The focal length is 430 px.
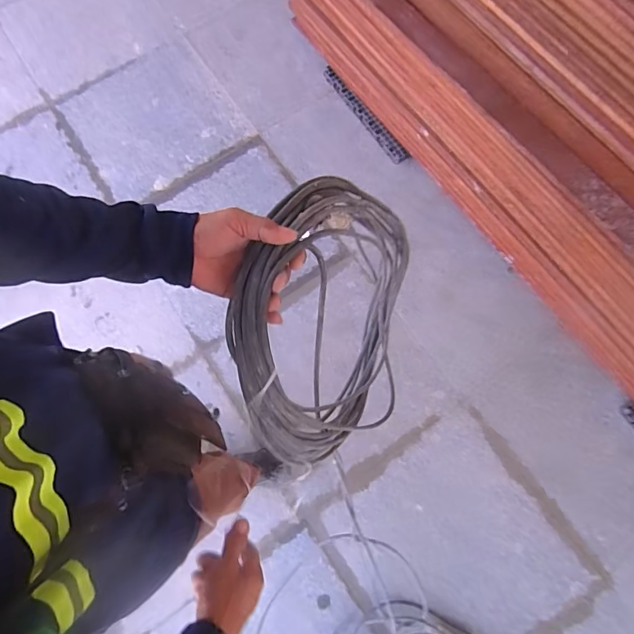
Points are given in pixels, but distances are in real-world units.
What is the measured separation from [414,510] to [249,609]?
0.832m

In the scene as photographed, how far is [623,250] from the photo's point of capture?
1.066m

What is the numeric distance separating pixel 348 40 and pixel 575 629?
6.203 feet

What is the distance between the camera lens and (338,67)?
1.598m

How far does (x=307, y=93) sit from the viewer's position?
164.7 centimetres

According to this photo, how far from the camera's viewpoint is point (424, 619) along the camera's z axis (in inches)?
44.52

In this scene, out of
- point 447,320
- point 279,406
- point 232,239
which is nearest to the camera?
point 232,239

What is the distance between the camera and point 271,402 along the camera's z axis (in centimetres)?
53.9

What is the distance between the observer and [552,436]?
1.291 m

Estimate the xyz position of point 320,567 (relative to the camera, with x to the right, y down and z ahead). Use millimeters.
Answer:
(10, 695, 1202)

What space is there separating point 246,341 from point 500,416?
1070mm

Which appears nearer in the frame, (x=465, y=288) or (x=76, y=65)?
(x=465, y=288)

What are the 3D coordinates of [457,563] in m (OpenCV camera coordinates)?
(0.387, 0.678, 1.191)

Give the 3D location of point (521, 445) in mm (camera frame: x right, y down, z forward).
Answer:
(609, 381, 1288)

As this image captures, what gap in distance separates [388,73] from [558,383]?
1.117 meters

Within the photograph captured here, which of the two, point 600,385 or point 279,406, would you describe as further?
point 600,385

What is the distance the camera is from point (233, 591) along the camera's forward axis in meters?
0.496

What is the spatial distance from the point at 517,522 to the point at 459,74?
51.39 inches

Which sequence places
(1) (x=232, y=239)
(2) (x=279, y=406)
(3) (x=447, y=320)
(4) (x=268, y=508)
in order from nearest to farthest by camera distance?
(1) (x=232, y=239) < (2) (x=279, y=406) < (4) (x=268, y=508) < (3) (x=447, y=320)

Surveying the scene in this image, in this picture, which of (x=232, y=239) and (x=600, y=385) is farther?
(x=600, y=385)

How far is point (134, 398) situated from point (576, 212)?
1.132m

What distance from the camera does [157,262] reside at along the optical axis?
0.468 metres

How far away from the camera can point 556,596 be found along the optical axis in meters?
1.163
